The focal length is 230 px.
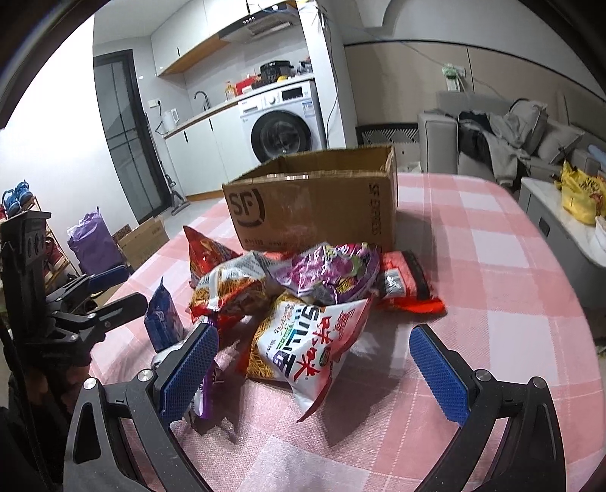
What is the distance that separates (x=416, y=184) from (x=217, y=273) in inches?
17.60

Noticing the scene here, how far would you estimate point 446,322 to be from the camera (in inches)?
7.41

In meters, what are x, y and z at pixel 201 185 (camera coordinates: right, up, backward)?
(-1.379, 0.931, -2.497)

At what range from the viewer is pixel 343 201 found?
22.3 centimetres

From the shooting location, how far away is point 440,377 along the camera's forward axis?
2.85 inches

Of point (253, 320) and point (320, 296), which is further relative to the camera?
point (253, 320)

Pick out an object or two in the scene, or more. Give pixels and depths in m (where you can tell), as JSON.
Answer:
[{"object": "box", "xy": [314, 204], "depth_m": 0.238}, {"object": "grey sofa", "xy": [439, 144], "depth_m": 1.128}, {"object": "purple bag", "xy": [333, 276], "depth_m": 0.182}, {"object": "yellow bag", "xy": [580, 197]}]

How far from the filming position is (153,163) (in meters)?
2.19

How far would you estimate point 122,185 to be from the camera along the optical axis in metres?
1.87

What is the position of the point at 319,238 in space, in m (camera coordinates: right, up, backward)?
(0.006, 0.026, -0.265)

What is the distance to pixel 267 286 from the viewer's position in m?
0.19

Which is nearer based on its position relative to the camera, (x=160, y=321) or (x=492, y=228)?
(x=160, y=321)

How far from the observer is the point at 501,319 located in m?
0.17

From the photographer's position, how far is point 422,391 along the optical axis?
0.14 meters

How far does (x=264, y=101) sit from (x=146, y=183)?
5.931ft

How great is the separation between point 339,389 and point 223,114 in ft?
7.85

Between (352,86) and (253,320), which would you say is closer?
(253,320)
